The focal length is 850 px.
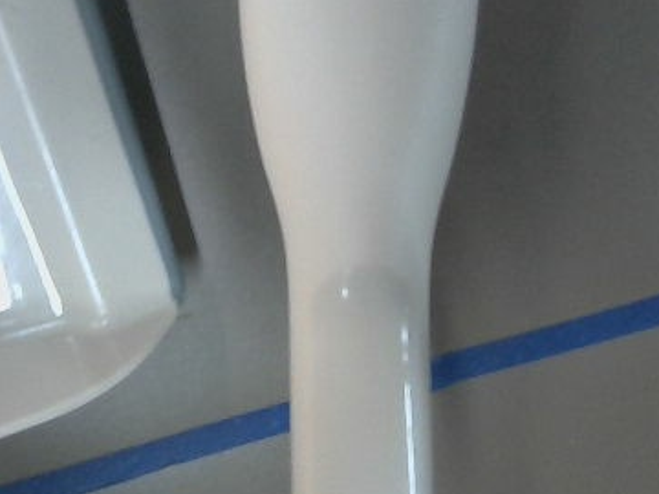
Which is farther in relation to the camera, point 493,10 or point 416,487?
point 493,10

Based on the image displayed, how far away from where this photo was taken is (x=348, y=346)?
13.0 cm

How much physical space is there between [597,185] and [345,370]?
13.3 cm

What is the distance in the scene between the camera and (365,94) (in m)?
0.128

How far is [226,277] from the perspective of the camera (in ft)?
0.746

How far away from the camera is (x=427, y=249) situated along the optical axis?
0.137m

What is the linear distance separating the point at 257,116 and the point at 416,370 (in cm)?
4.8

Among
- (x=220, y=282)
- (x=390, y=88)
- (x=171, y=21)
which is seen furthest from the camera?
(x=220, y=282)

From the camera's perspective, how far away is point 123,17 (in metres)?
0.205

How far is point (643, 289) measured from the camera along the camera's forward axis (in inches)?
9.75

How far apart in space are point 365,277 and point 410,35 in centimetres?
3.7

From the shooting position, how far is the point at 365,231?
0.130m

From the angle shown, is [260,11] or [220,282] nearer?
[260,11]

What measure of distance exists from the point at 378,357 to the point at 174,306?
0.109 m

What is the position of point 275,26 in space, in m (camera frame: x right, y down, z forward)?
(-0.008, -0.033, 0.131)

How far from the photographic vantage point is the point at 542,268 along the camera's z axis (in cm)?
24.1

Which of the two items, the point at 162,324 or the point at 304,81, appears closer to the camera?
the point at 304,81

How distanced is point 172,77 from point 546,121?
3.86 inches

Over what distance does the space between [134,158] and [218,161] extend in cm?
2.1

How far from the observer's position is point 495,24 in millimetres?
220

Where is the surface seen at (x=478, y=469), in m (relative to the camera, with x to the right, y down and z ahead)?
(0.045, 0.067, 0.256)

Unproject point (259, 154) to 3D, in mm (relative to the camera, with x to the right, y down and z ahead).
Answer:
(-18, -24, 219)

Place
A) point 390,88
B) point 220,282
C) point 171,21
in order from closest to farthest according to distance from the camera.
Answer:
point 390,88
point 171,21
point 220,282
